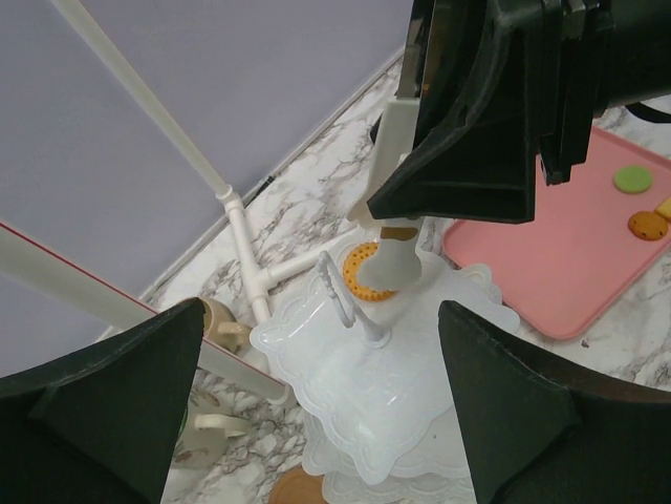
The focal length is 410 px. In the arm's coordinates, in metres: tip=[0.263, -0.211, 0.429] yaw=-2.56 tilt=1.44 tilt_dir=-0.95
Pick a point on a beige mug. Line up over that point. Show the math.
Beige mug: at (224, 331)
Going straight down, the gripper lands at: (394, 404)
Gap right in the image ≈ -0.253 m
Gap up in the image ≈ 0.151 m
Image right, in the arm's axes = (cos(yaw), sin(yaw)) = (cos(-2.56), sin(-2.56)) = (-0.836, -0.549)
Image up, in the arm's axes = (-sin(yaw), cos(yaw)) = (0.549, -0.836)
Move = gap right × image right + gap up × image up = -0.253 × (-0.836, -0.549) + 0.151 × (0.549, -0.836) = (0.294, 0.013) m
New position = tip + move = (0.263, -0.211) + (0.294, 0.013) = (0.557, -0.198) m
Length of the move = √(0.294² + 0.013²) = 0.294 m
Already lined up (within 0.02 m)? 0.294 ≥ 0.02, so no
